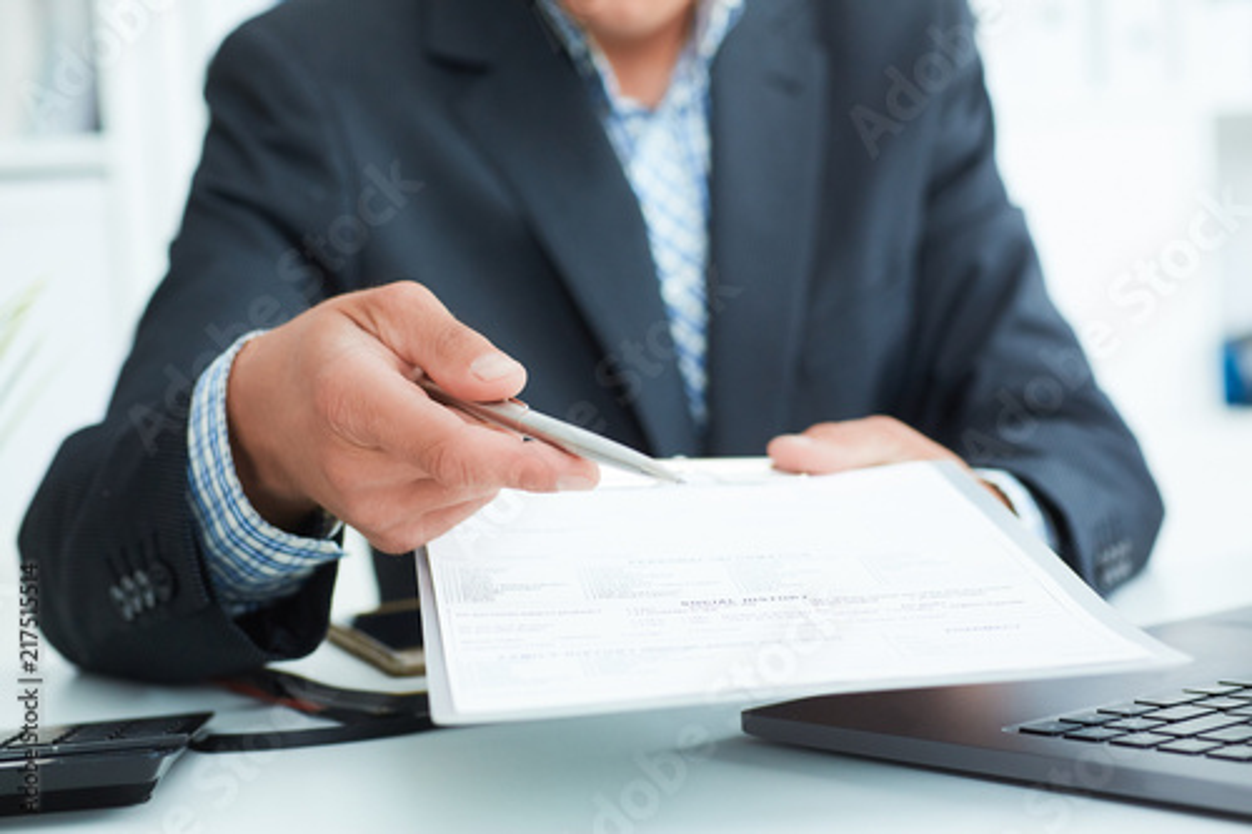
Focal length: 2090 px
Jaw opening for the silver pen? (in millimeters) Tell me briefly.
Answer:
Around 9 mm across.
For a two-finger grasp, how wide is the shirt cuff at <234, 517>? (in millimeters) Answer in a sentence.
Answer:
It's about 56 mm across.
